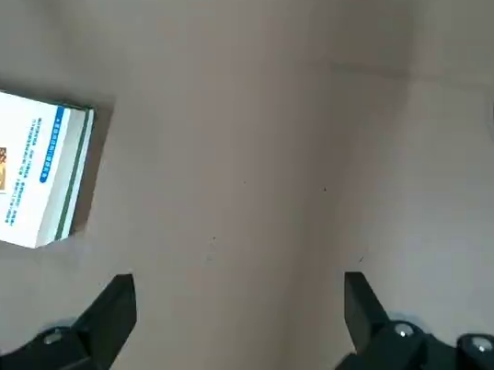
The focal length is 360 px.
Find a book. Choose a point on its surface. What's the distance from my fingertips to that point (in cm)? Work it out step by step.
Where the fingertips would meet: pixel (242, 275), depth ≈ 15.6 cm
Book: pixel (27, 144), depth ≈ 41.4 cm
Ahead = object depth - fingertip depth = 41.4 - 15.6 = 25.8 cm
Right of the fingertips ≈ -26.7 cm
Down from the fingertips ≈ -6.2 cm
Distance = sqrt(ahead^2 + right^2 + down^2) = sqrt(25.8^2 + (-26.7)^2 + (-6.2)^2) = 37.6 cm
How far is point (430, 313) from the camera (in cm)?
45.0
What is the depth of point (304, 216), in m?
0.455
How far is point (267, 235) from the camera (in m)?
0.455
